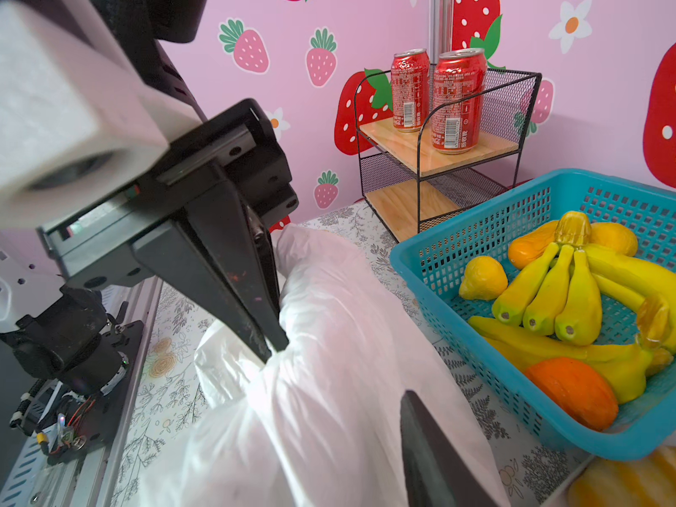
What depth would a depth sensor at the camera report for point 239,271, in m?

0.12 metres

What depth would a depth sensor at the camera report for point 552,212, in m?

0.46 metres

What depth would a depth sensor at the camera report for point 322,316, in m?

0.11 metres

